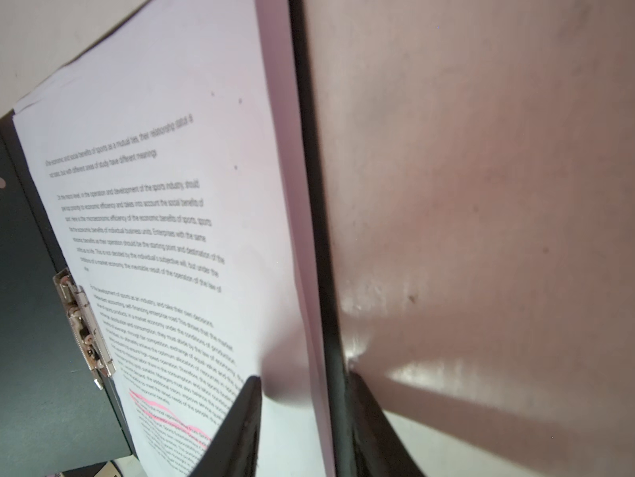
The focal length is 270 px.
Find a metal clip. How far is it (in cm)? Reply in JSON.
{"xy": [82, 322], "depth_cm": 21.4}
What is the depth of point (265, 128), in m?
0.074
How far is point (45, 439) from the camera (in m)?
0.241
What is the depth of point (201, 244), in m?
0.101
